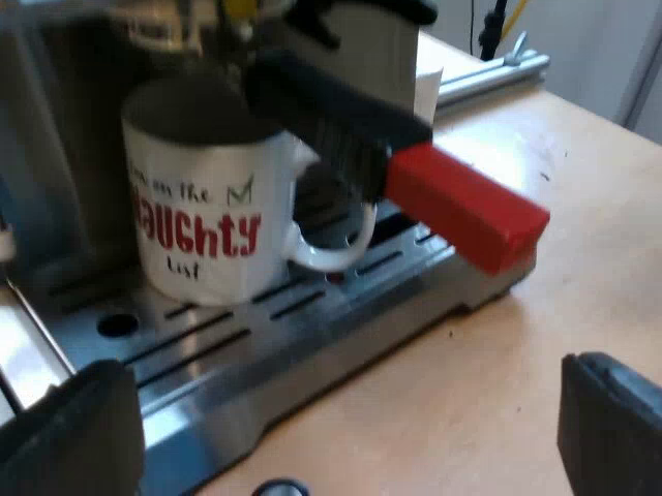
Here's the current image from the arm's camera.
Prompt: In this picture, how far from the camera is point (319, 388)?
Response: 33.0 centimeters

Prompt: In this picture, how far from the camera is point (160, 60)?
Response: 29.5 centimeters

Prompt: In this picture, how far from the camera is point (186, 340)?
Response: 29.9 centimeters

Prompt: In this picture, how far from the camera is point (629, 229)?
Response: 51.2 centimeters

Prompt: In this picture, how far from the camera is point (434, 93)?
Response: 54.2 centimeters

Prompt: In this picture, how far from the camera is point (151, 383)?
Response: 27.9 centimeters

